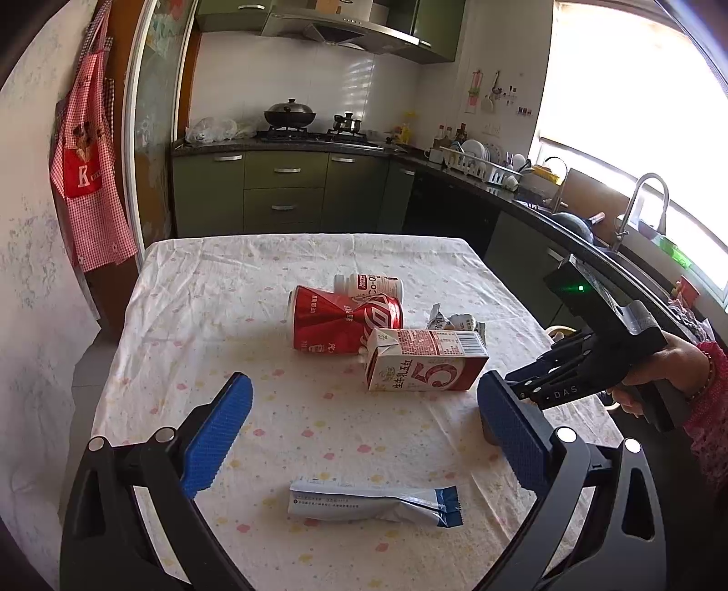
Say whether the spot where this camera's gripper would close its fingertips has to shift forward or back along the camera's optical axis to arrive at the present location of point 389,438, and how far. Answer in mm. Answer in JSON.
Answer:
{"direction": "forward", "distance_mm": 88}

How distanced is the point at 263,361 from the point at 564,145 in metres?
1.727

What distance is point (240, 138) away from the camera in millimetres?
1380

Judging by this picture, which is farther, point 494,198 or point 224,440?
point 494,198

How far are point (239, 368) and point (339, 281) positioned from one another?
153mm

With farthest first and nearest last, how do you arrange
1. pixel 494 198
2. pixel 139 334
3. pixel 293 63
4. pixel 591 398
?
pixel 293 63
pixel 494 198
pixel 591 398
pixel 139 334

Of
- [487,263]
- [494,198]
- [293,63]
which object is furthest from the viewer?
[293,63]

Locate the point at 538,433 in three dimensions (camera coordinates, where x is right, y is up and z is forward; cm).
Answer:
(5.3, -4.0, 6.5)

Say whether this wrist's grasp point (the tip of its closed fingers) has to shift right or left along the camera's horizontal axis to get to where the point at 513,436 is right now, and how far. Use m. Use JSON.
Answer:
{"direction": "right", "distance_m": 0.050}

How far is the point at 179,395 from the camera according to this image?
20.6 cm

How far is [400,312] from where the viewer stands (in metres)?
0.274

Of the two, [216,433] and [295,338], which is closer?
[216,433]

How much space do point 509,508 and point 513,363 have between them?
7.73 inches

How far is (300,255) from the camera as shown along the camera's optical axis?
43.3cm

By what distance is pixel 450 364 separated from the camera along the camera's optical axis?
24.5 centimetres

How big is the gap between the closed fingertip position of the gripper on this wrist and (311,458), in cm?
11.6

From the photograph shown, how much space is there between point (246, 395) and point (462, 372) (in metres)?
0.212

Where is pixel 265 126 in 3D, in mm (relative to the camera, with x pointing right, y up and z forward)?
(-635, 1147, 1519)

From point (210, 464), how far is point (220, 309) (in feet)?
0.898

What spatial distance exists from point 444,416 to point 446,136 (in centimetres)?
187.7

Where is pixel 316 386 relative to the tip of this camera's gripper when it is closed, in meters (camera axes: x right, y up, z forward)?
(-0.041, -0.047, 0.120)

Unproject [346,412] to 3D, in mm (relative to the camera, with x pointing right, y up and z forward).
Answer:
(-13, -100, 234)

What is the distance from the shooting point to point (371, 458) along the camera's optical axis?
201mm

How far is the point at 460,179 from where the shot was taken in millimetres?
1117

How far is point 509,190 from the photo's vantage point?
4.183ft

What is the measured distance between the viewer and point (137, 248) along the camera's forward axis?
72.1 centimetres
